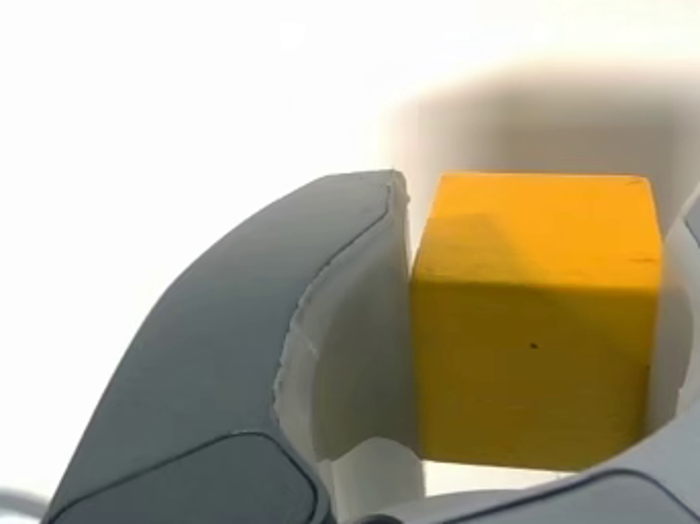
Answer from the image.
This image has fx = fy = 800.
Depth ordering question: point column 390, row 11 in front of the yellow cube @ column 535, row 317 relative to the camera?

Nope

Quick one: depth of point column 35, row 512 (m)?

0.319 m

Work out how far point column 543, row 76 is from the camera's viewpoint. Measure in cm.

19.3 cm

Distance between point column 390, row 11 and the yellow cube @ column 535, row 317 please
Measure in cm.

10.3 cm

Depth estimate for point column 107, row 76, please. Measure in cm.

21.9 cm

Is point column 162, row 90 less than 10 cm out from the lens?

Nope

